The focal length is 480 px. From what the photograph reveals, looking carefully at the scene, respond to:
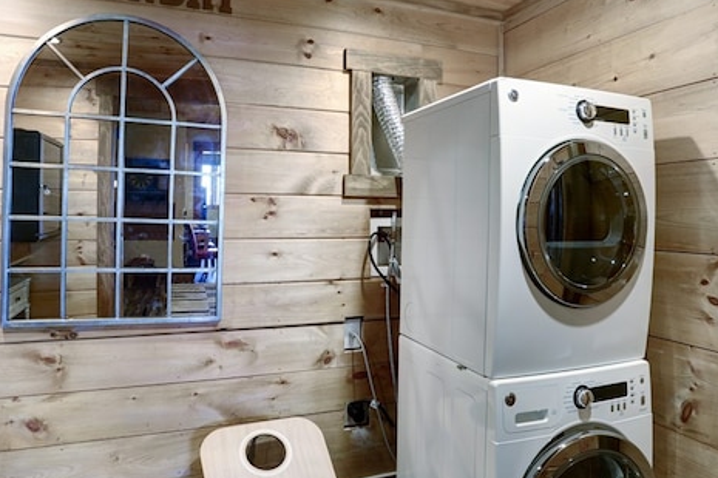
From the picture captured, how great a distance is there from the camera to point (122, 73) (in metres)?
1.72

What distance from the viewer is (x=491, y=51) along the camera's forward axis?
7.71ft

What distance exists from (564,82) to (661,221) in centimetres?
74

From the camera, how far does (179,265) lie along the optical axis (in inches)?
71.7

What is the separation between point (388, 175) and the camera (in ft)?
7.07

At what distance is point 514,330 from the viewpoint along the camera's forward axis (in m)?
1.33

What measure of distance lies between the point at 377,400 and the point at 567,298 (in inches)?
42.4

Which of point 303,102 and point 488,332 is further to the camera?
point 303,102

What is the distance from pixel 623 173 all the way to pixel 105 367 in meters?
1.85

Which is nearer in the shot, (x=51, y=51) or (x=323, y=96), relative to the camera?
(x=51, y=51)

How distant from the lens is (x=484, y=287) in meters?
1.36

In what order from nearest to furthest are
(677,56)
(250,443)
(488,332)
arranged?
(488,332), (677,56), (250,443)

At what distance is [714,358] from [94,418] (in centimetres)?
206

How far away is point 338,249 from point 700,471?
141cm

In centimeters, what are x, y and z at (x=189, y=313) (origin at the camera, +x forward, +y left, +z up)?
(184, 65, -29)

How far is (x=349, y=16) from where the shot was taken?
2033mm

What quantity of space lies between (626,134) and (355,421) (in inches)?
59.7

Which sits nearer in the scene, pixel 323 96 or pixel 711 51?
pixel 711 51

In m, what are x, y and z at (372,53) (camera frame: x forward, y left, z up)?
(2.07, -0.06, 0.80)

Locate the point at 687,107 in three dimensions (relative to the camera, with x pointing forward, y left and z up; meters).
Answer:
(1.57, -1.04, 0.42)

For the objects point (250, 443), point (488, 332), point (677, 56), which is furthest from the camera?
point (250, 443)

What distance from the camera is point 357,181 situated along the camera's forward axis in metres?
2.05

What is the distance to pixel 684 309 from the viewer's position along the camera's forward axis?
1.59m
